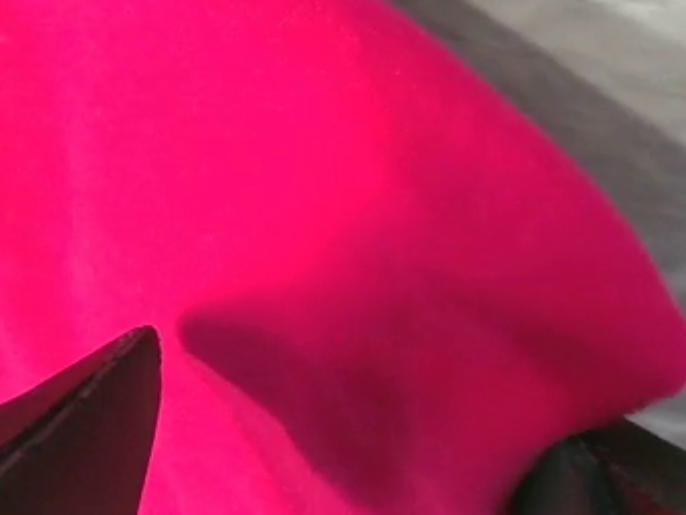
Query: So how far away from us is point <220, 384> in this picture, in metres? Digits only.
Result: 0.161
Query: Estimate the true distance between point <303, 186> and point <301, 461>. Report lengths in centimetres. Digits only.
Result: 5.6
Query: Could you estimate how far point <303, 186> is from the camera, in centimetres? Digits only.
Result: 13.4
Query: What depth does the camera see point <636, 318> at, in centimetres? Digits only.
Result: 11.6
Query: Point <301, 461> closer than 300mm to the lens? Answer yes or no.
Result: yes
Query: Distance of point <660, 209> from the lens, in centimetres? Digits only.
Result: 12.3
